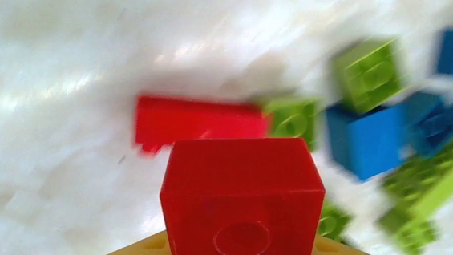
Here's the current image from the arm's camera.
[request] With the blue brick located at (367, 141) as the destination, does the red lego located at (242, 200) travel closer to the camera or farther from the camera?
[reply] farther
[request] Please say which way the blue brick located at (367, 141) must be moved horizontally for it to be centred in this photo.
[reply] left
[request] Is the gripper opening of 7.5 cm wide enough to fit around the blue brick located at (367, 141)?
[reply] yes
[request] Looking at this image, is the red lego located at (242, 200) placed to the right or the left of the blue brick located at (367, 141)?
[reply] left
